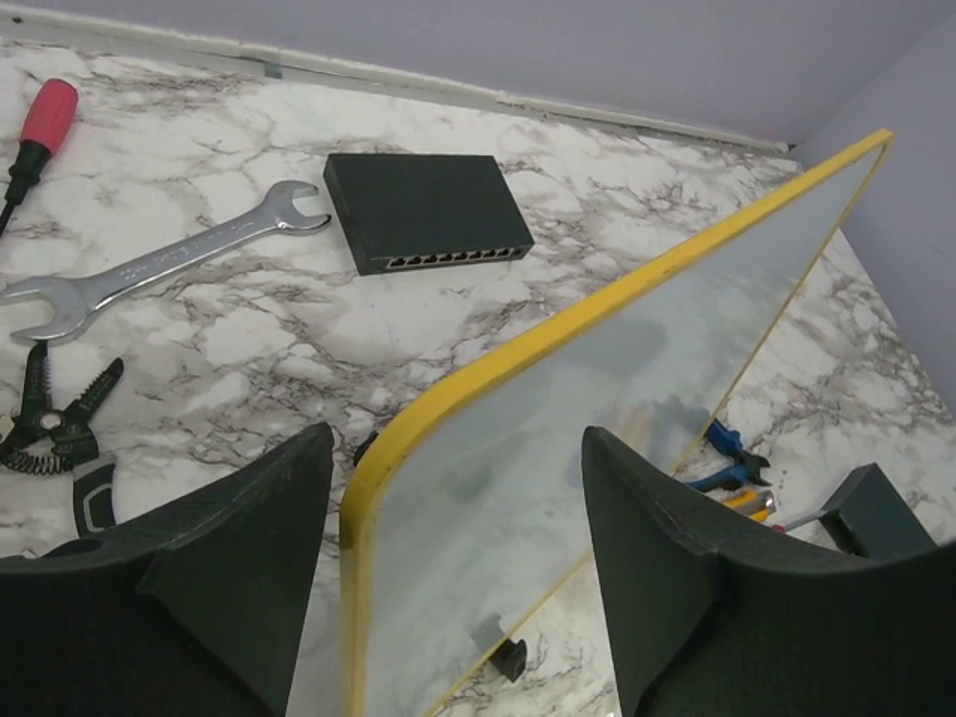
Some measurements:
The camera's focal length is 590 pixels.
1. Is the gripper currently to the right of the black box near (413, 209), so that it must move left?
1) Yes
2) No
1) Yes
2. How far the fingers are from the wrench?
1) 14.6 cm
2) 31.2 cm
2) 31.2 cm
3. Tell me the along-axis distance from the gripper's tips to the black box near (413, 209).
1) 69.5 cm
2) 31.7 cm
2) 31.7 cm
